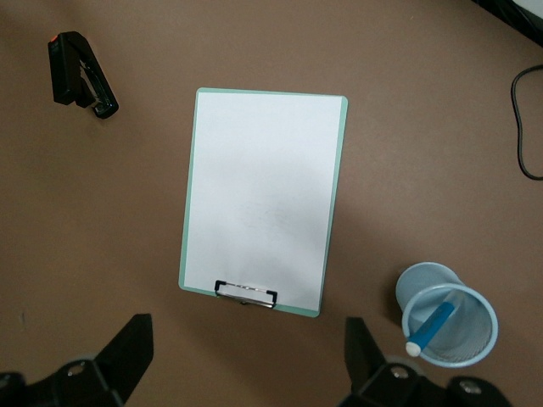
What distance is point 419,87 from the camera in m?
0.42

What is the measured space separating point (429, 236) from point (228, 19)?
0.41 meters

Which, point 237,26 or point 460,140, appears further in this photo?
point 237,26

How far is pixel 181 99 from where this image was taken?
49.8 centimetres

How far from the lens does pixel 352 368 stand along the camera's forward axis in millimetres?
135

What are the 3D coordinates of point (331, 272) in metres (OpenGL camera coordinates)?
(0.081, -0.094, -0.458)

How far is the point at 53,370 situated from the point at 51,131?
0.43m

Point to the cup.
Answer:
(462, 332)

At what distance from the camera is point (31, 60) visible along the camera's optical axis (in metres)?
0.56

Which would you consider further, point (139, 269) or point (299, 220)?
point (139, 269)

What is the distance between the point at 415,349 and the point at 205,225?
0.32 meters

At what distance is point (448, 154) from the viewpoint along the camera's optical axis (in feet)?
1.36

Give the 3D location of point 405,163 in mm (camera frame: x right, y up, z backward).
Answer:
(171, 55, -427)

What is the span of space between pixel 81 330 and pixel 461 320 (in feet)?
1.94

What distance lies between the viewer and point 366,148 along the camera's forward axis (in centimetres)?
43.7

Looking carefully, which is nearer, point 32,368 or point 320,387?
point 320,387

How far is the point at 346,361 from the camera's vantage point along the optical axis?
0.478 ft

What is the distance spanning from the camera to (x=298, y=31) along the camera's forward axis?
44.9 centimetres
